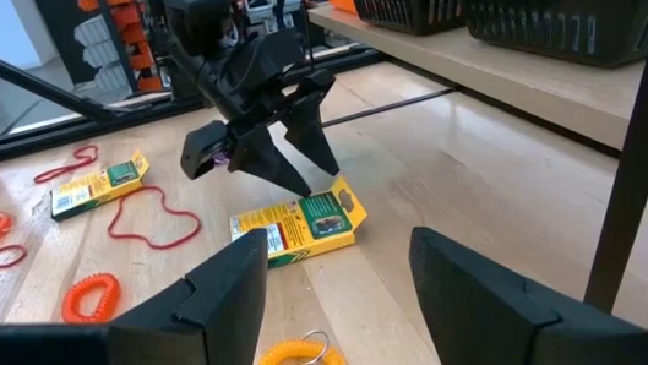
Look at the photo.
**Is point (343,127) or point (267,361) the nearer one? Answer in a sentence.**
Point (267,361) is the nearer one.

**Is point (496,56) or point (214,49) the nearer one? Answer in a sentence.**
Point (496,56) is the nearer one.

**Is point (511,59) or point (303,315) the nearer one? Answer in a sentence.**
Point (511,59) is the nearer one.

**How far off is point (267,361) from point (592,131)? Tell me briefly.**
Looks like 199 mm.

**Kindly provide the distance between point (214,49) and point (496,56). Answer in a sentence.**
I get 252 mm.

**Tell me how far into the scene point (592,131) sits, measured from the camera. Tell me briefly.**
148 mm from the camera.

**Not the pixel distance, the real one: how far is point (303,315) from point (343,127)? Tell me briefly.**
Roughly 301 mm.

